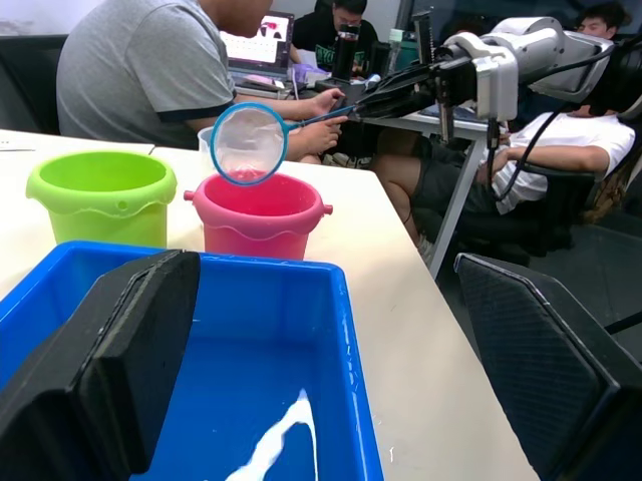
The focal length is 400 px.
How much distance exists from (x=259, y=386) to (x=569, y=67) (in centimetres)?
37.9

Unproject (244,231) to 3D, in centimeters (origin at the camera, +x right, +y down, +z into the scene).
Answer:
(-6.0, -0.3, 33.9)

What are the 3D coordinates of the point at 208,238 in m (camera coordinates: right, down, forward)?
(-0.099, 0.003, 0.369)

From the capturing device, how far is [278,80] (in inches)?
57.76

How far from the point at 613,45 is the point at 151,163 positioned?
459 mm

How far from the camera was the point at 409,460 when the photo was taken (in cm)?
25.3

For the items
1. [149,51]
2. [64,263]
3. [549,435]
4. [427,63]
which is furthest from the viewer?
[149,51]

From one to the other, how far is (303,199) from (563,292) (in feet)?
1.167

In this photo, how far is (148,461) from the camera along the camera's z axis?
0.067 meters

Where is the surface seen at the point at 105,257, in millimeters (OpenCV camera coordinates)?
(-152, 16, 288)

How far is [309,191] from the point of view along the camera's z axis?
407 millimetres

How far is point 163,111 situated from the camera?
851 mm

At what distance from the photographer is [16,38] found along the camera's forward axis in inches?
34.20

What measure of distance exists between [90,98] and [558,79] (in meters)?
0.900

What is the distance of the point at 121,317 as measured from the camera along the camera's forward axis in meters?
0.062

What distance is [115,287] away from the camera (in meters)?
0.069

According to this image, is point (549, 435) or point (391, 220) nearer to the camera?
point (549, 435)

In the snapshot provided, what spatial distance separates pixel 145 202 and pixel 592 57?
417mm

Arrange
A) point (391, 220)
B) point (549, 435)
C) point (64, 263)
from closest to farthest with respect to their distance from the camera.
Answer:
point (549, 435)
point (64, 263)
point (391, 220)

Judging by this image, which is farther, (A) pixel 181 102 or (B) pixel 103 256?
(A) pixel 181 102

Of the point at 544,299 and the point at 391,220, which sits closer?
the point at 544,299

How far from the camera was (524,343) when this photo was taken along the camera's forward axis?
0.071m

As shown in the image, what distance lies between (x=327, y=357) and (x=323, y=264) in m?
0.072
